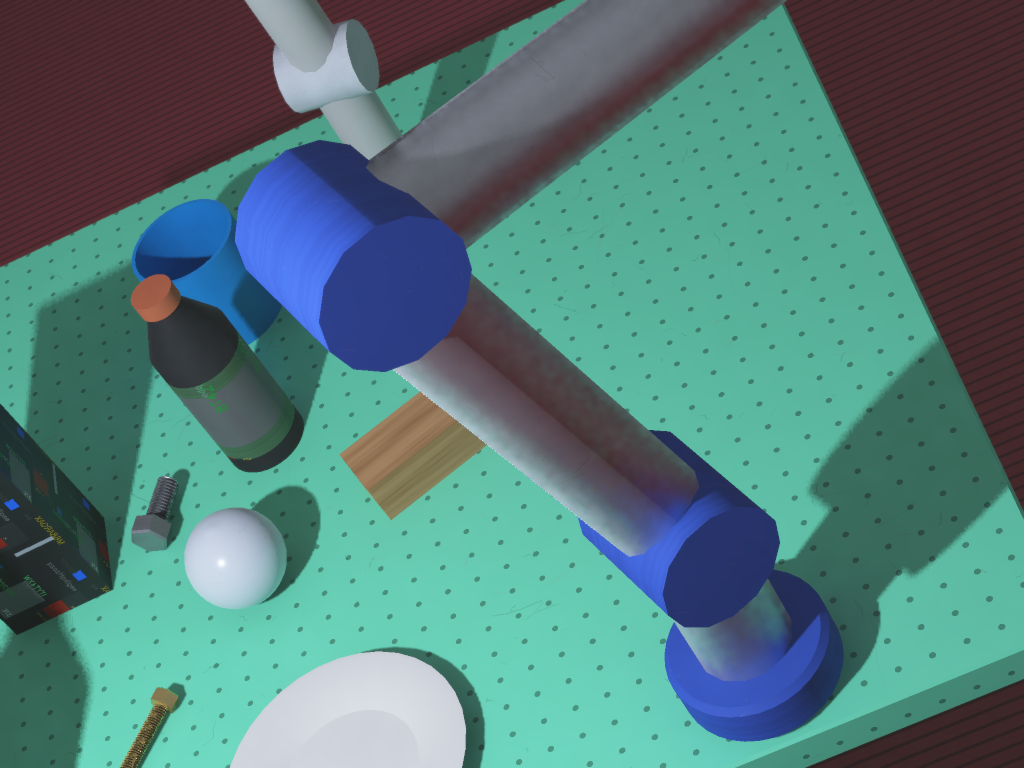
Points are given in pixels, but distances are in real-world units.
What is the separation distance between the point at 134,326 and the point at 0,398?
4.70 inches

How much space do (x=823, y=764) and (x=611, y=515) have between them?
913 millimetres

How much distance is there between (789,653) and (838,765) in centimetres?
74.7

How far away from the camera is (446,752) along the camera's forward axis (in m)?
1.338

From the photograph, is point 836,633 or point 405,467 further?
point 405,467

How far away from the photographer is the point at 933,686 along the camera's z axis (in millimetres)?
1249

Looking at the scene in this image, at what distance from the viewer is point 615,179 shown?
161.2cm

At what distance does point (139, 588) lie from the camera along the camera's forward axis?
5.074 feet

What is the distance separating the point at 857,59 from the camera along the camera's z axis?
8.276 ft

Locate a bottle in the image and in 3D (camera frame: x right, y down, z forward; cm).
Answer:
[217, 377], at (-19.6, -0.4, 150.2)

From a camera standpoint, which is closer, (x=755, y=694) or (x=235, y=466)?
(x=755, y=694)

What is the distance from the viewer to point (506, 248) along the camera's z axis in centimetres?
161.3

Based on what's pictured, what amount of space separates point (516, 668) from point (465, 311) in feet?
1.366

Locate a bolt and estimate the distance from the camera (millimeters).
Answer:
(150, 725), 1448 millimeters

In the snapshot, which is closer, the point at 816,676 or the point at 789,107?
the point at 816,676

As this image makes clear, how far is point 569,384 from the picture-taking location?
107.5 centimetres

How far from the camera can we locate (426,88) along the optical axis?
5.796 feet

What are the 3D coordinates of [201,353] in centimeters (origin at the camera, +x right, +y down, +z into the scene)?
(-20.5, -2.0, 148.9)

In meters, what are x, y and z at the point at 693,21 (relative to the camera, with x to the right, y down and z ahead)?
(0.084, -0.168, 1.042)
